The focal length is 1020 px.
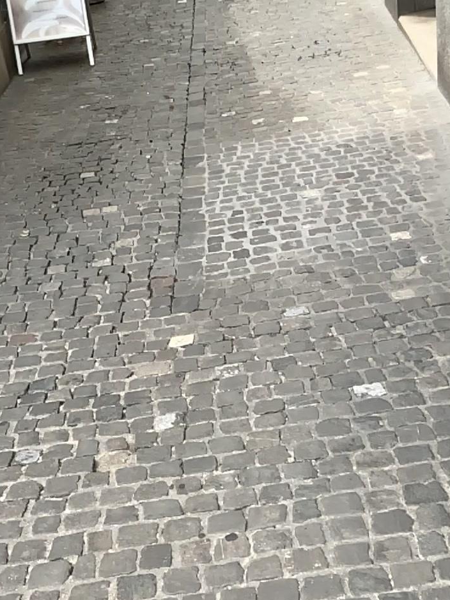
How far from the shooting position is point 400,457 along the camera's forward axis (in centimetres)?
283

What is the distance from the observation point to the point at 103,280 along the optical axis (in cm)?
441

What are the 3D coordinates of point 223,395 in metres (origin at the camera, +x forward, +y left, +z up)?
(3.31, 0.01, -0.31)

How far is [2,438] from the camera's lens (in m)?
3.23

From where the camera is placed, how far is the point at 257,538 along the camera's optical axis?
256 centimetres

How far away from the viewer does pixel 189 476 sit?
9.42 feet

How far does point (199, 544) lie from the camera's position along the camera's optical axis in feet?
8.44

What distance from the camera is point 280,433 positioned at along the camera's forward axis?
303cm

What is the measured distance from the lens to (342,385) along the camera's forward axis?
3.26 m

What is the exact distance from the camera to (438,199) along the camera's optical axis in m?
4.78
